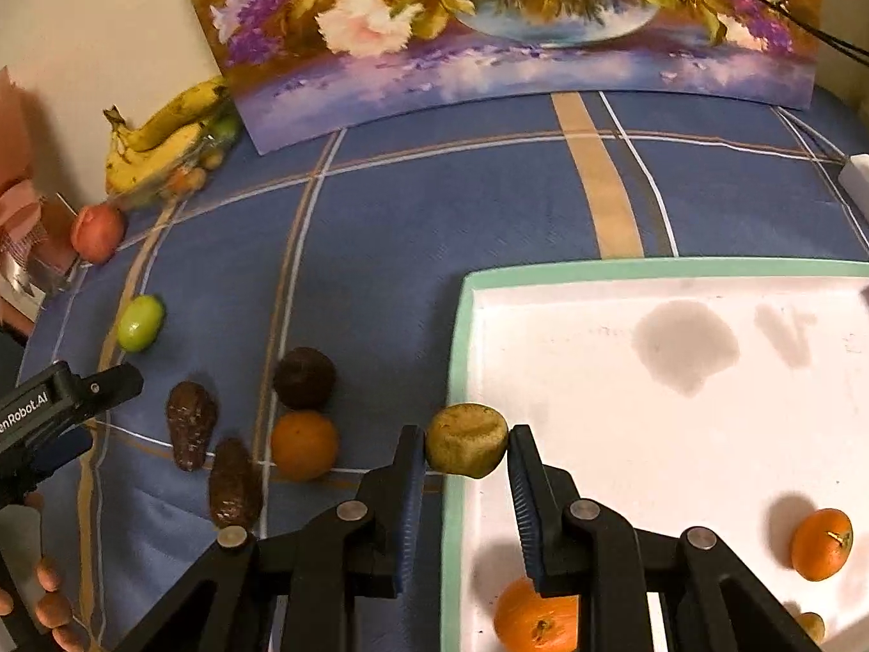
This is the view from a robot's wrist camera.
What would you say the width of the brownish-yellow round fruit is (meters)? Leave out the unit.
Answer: 0.024
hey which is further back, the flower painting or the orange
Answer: flower painting
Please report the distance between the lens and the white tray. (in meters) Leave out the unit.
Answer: 0.172
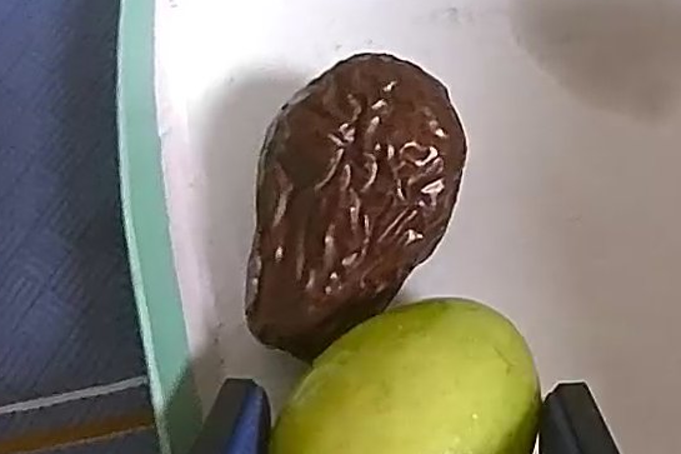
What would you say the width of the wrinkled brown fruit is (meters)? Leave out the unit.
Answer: 0.034
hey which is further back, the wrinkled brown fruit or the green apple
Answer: wrinkled brown fruit
